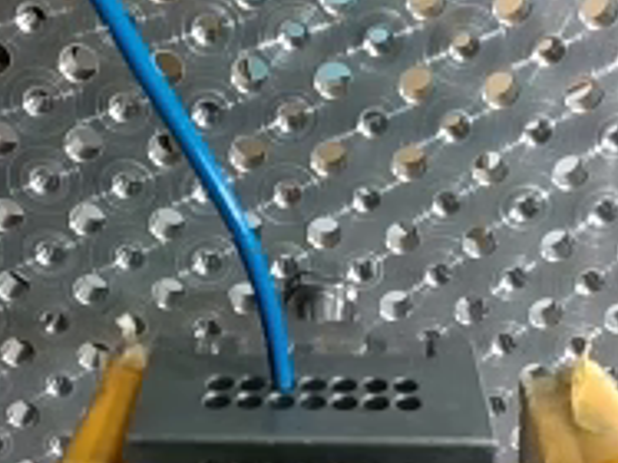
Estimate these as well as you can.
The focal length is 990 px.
Input: What's the straight distance from point column 130, row 173 over to point column 414, row 282 in centimetres? Return JSON.
Output: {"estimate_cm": 7.9}
Input: Depth to point column 414, row 282, please. I need it in centimetres. Return JSON.
Output: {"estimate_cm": 26.3}
Input: Which of point column 470, row 157 or point column 249, row 448 is the shorter distance from the camera? Return JSON.
Output: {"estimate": "point column 249, row 448"}
Input: Can you measure point column 107, row 38 to point column 523, row 223 in centimetres? Return JSON.
Output: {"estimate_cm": 11.3}
Input: Find the real distance, not the image one, between point column 11, row 259 and point column 249, row 448. I need it in centimetres. Return JSON.
Output: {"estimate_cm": 16.2}
